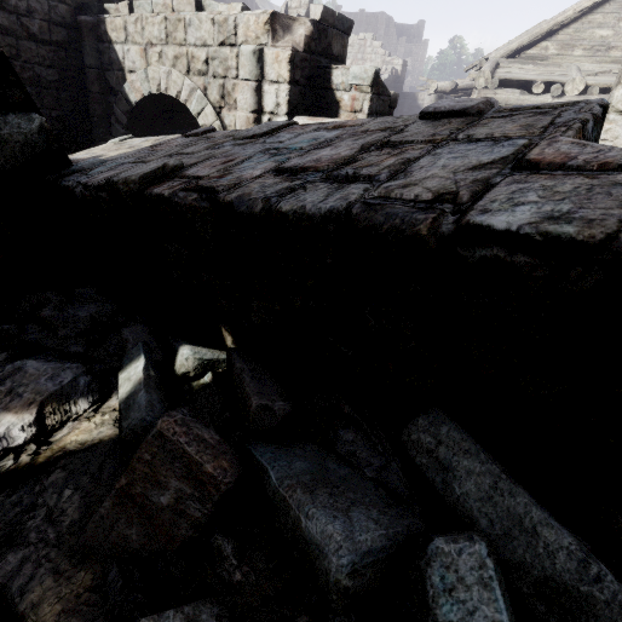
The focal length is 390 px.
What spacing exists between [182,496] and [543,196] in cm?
138

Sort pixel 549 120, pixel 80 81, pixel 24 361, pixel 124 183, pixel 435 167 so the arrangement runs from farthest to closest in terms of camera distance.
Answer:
pixel 80 81, pixel 24 361, pixel 124 183, pixel 549 120, pixel 435 167

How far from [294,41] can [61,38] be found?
5.46m

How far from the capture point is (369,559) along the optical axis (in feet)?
3.29

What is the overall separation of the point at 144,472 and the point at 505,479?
113 cm

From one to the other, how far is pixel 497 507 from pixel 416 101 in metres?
32.6

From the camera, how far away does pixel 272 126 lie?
103 inches

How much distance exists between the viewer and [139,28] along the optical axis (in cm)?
732

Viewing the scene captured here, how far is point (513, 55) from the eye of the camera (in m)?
12.0

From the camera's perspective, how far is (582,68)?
11.2 metres

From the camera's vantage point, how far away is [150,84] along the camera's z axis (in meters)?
7.59

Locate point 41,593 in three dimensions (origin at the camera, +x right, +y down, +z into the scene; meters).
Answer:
(-0.89, 0.92, 1.29)

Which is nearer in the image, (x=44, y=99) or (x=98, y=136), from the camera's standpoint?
(x=44, y=99)

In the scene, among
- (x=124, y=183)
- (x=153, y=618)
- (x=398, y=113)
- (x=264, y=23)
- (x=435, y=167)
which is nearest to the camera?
(x=153, y=618)

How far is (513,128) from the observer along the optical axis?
147 cm

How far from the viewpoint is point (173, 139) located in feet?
11.1

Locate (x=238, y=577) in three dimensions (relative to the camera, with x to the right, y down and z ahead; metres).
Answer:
(-0.22, 0.82, 1.23)

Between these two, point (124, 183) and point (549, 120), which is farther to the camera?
point (124, 183)

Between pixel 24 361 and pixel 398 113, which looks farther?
pixel 398 113

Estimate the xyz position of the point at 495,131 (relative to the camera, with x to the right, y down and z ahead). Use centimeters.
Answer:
(71, -70, 150)

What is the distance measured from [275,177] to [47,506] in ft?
5.27

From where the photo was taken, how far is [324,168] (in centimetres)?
155

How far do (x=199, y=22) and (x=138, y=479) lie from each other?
796cm
